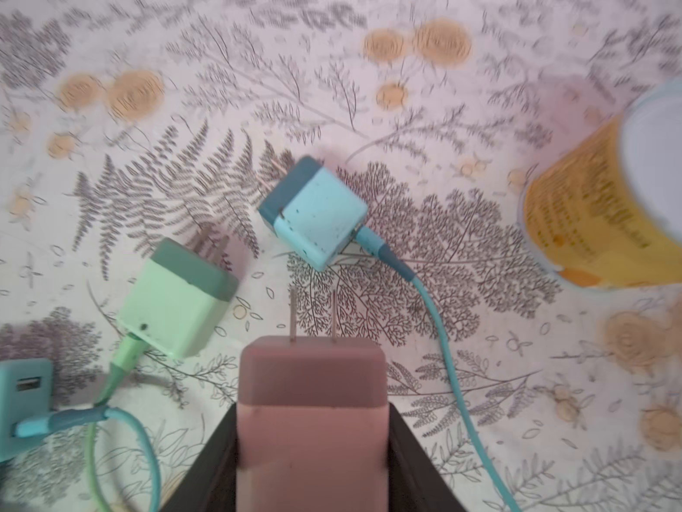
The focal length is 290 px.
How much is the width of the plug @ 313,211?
46 mm
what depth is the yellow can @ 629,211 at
115 mm
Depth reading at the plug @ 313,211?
149 mm
